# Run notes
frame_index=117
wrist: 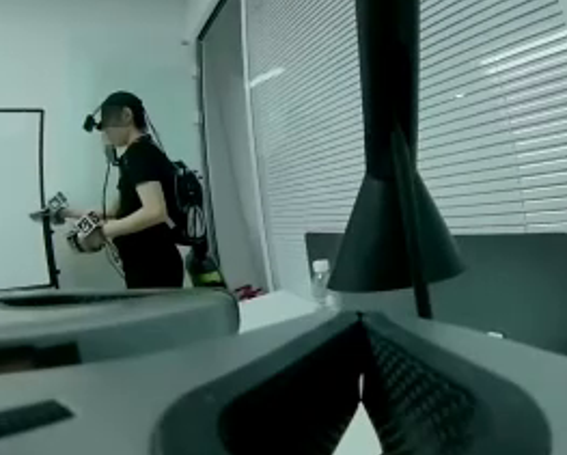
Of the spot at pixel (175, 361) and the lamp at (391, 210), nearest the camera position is the spot at pixel (175, 361).
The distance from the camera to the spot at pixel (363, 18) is 0.178m.
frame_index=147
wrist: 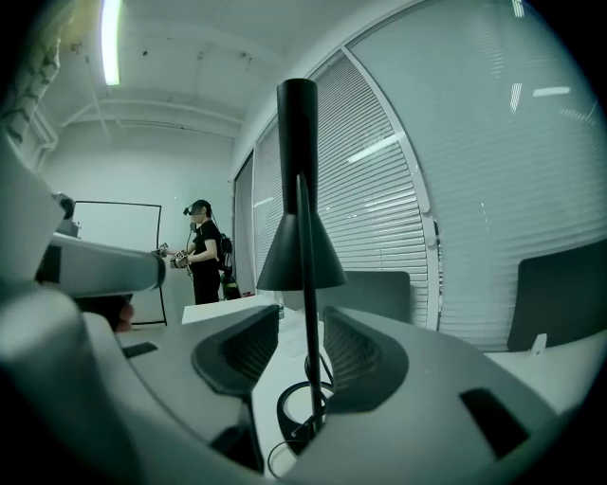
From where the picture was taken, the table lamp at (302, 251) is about 0.141m away.
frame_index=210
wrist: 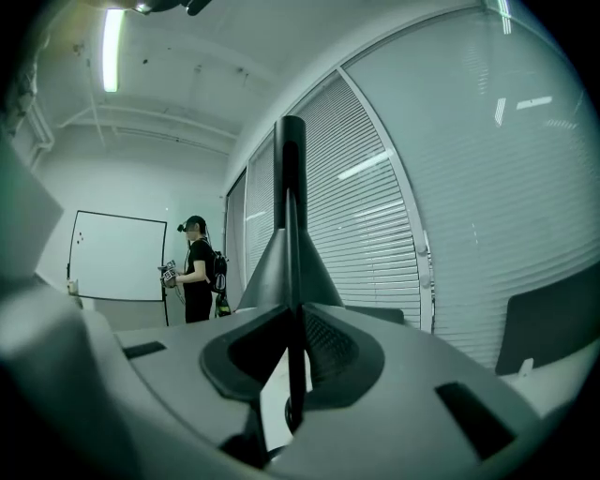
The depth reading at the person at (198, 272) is 1.055m.
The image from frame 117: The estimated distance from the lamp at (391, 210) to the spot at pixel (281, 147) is 0.993m.
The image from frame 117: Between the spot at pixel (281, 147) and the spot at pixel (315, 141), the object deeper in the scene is the spot at pixel (281, 147).
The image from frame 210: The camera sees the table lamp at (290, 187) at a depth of 0.140m.
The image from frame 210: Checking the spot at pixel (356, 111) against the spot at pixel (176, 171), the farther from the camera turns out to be the spot at pixel (176, 171).
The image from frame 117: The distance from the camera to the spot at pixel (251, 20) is 1.290m.
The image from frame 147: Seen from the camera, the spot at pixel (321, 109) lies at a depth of 0.657m.
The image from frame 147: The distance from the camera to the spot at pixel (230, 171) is 2.104m.
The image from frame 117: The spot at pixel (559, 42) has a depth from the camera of 0.345m.
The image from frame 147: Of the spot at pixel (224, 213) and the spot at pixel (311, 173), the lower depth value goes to the spot at pixel (311, 173).
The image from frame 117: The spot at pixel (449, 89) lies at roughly 0.557m from the camera.
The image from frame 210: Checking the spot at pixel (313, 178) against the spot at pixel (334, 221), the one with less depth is the spot at pixel (334, 221).
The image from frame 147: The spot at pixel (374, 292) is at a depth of 0.431m.
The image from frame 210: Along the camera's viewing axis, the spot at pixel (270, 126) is 1.141m out.
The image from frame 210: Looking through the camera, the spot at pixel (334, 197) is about 0.601m away.
